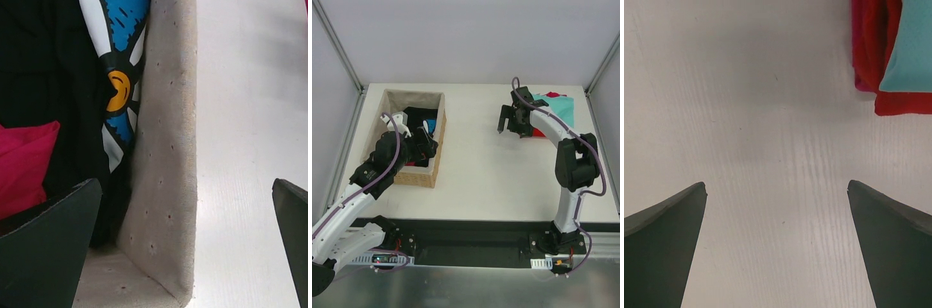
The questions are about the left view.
### How deep is the black shirt at (x=15, y=42) relative to the fingertips, in the gripper's pointing direction, in cm? Just the number.
15.2

### In this image, is the basket at (x=168, y=116) less than 4 cm from the tips of the fingers? Yes or no?
No

### how much to nudge the hand left or right for the black shirt at (x=15, y=42)
Give it in cm. Just the number. Positive means right.
-15.0

